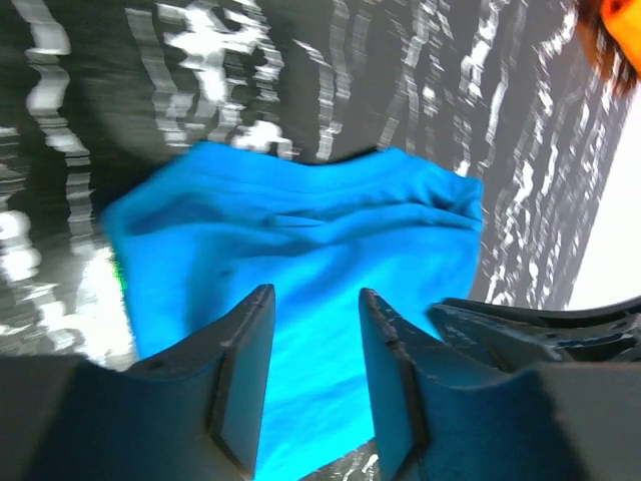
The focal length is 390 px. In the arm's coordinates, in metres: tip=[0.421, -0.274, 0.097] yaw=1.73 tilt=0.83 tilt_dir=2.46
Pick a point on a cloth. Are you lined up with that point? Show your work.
Cloth: at (227, 220)
Where the gripper would land if it went straight down: (242, 251)
Offset right in the picture ≈ -0.002 m
Offset up in the picture ≈ 0.012 m
Picture right, in the arm's axes = (cos(yaw), sin(yaw)) = (cos(1.73), sin(1.73)) = (-0.159, 0.987)
Picture up, in the arm's axes = (-sin(yaw), cos(yaw)) = (-0.987, -0.159)
Move = offset right × picture right + offset up × picture up = -0.002 × (-0.159, 0.987) + 0.012 × (-0.987, -0.159) = (-0.012, -0.004) m
New position = tip + move = (0.421, -0.274) + (-0.012, -0.004) = (0.409, -0.278) m
Distance to move = √((-0.012)² + (-0.004)²) = 0.013 m
Lined up (within 0.02 m)? 0.013 < 0.02, so yes
